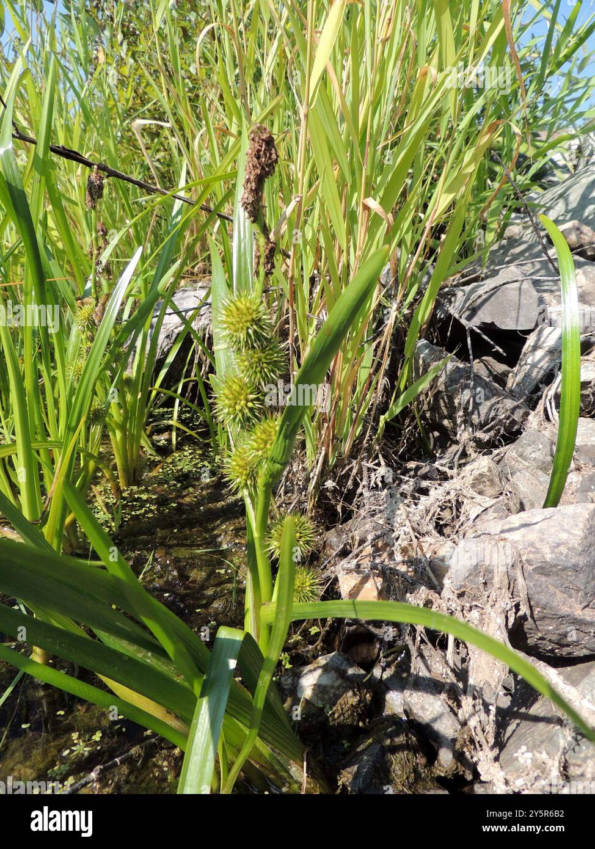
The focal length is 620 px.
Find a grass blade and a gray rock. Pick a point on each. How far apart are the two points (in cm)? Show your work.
Grass blade: pixel (567, 368), depth ≈ 58.3 cm
Gray rock: pixel (424, 702), depth ≈ 63.4 cm
Difference in the image plane ≈ 35.9 cm
Depth difference = 63.4 - 58.3 = 5.1 cm
Distance = √(difference in the image plane² + depth difference²) = √(35.9² + 5.1²) = 36.3 cm
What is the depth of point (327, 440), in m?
0.80
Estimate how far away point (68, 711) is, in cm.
65.4
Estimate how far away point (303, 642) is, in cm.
73.5
